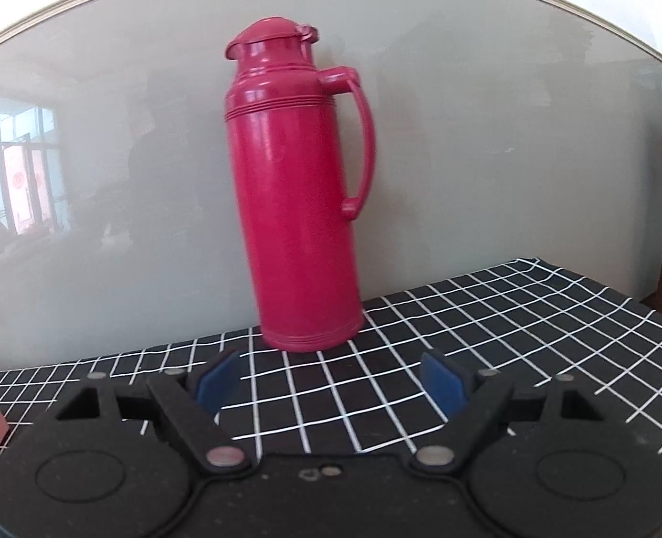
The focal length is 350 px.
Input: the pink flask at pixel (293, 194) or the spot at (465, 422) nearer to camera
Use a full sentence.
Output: Between the pink flask at pixel (293, 194) and the spot at (465, 422), the one that comes first in depth is the spot at (465, 422).
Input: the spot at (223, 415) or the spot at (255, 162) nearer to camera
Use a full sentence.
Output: Between the spot at (223, 415) and the spot at (255, 162), the one that comes first in depth is the spot at (223, 415).
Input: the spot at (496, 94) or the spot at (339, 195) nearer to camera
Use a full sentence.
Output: Between the spot at (496, 94) and the spot at (339, 195), the one that comes first in depth is the spot at (339, 195).
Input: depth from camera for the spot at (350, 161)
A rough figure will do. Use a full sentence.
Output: Relative to the camera, the spot at (350, 161) sits at a depth of 46 cm.
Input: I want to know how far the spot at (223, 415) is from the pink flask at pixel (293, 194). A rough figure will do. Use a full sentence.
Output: The estimated distance from the pink flask at pixel (293, 194) to the spot at (223, 415) is 23 cm.
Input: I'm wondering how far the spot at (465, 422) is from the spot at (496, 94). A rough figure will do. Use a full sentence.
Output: The straight-line distance between the spot at (496, 94) and the spot at (465, 422) is 60 cm.
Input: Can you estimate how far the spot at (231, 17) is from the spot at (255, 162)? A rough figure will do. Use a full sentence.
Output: A string stretched from the spot at (255, 162) to the spot at (231, 17) would measure 24 cm.
